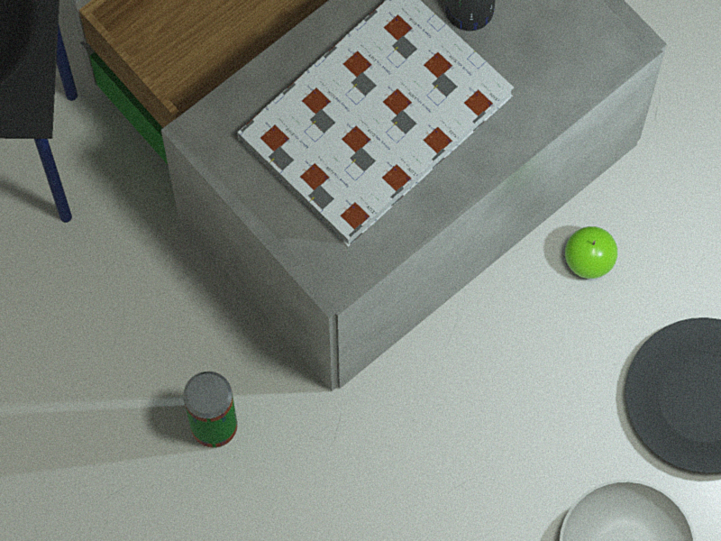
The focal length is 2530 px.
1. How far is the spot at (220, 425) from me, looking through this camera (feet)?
9.1
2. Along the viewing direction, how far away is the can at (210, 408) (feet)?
9.0
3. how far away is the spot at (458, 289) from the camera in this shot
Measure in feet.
9.5
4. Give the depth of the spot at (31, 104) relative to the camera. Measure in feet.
8.7
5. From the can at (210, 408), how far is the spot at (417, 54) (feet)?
1.5
